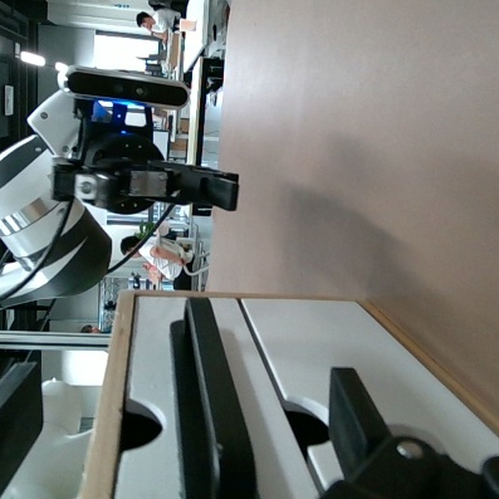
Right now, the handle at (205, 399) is 3.0 centimeters from the gripper tips.
